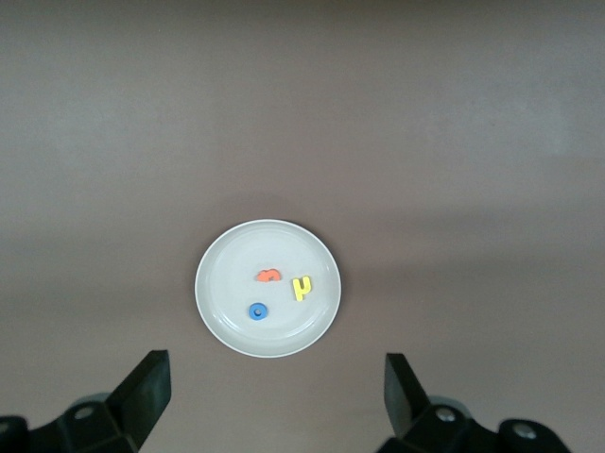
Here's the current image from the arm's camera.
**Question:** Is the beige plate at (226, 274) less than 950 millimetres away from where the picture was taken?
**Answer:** yes

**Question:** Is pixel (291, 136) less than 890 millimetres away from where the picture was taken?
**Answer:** yes

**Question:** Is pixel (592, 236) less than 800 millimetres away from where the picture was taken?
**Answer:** yes

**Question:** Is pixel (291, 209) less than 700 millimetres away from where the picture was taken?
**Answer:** yes

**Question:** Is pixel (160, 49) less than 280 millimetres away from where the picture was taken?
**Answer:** no

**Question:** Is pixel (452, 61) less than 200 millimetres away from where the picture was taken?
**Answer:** no

